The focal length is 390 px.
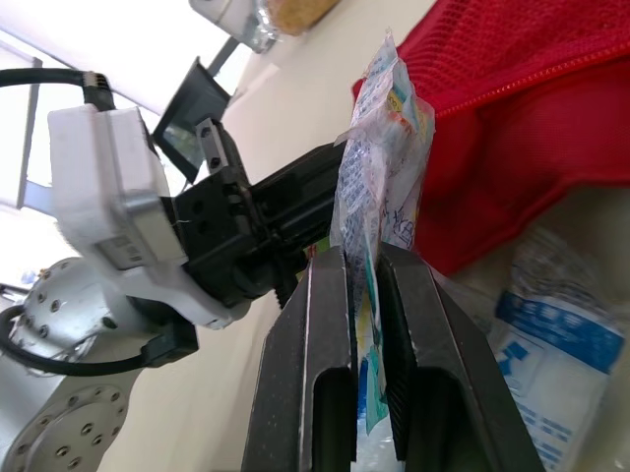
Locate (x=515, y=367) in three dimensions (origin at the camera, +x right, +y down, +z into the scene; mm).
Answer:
(58, 38, 112)

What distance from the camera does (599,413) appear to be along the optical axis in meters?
0.111

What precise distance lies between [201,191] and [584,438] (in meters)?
0.153

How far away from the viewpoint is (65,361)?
171 millimetres

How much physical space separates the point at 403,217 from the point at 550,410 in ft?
0.225

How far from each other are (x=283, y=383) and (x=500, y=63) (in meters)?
0.174

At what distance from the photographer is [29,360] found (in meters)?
0.166

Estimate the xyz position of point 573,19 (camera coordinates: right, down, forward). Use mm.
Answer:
(100, -86, 148)

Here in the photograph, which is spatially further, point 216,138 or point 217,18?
point 217,18

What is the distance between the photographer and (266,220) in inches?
6.46

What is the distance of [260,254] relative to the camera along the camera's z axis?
16.6 cm

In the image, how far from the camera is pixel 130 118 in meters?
0.115

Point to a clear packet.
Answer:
(385, 137)

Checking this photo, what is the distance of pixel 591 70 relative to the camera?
133 mm

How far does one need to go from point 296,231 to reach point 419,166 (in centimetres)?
6.9

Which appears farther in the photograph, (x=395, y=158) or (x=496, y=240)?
(x=496, y=240)

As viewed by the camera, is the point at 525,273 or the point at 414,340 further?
the point at 525,273

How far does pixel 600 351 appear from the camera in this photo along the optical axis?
0.102 meters
